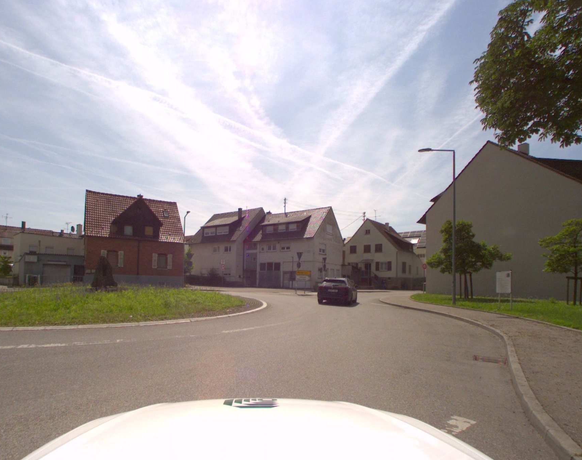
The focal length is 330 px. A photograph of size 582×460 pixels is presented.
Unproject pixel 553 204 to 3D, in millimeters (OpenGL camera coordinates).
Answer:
(16377, 1400, -23855)

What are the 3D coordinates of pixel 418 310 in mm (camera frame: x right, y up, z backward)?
(6102, -3933, -16673)

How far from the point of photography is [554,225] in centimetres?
2360

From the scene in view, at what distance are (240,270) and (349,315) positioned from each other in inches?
1306

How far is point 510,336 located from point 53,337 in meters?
11.0

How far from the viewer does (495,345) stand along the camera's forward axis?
797cm

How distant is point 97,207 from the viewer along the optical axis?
102ft

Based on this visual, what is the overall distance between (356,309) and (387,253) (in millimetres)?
36419

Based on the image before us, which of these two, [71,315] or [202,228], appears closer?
[71,315]

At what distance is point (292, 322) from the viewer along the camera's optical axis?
32.6 ft

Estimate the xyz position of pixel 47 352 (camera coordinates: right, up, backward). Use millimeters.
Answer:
(-4576, -2232, -5357)

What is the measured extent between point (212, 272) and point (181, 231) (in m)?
12.6

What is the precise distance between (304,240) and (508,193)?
2095 centimetres

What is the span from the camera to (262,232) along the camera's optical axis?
45.8 meters

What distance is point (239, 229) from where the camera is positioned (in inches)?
1810

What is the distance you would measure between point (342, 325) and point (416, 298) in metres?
14.0

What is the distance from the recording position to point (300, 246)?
1639 inches

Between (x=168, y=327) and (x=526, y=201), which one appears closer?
(x=168, y=327)

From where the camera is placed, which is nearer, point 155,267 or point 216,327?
point 216,327

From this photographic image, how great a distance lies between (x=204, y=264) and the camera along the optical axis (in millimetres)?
46776

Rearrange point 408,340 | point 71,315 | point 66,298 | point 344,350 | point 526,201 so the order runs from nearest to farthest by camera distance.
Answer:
point 344,350, point 408,340, point 71,315, point 66,298, point 526,201

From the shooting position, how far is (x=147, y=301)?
11.2 m

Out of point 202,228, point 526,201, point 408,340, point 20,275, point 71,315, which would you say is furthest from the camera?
point 202,228
